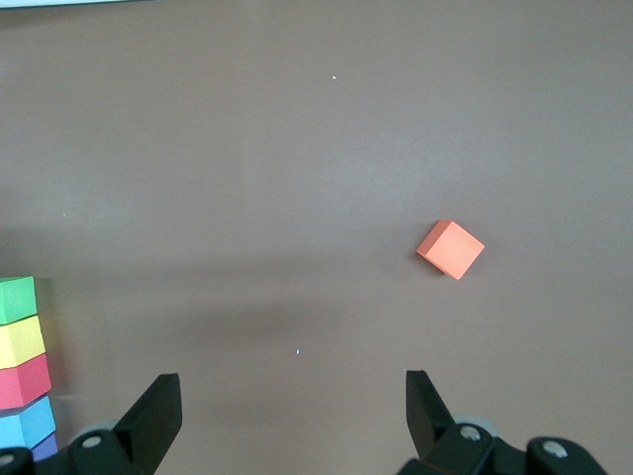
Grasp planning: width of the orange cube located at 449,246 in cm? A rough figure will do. roughly 7 cm
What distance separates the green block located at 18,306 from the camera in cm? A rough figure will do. roughly 58 cm
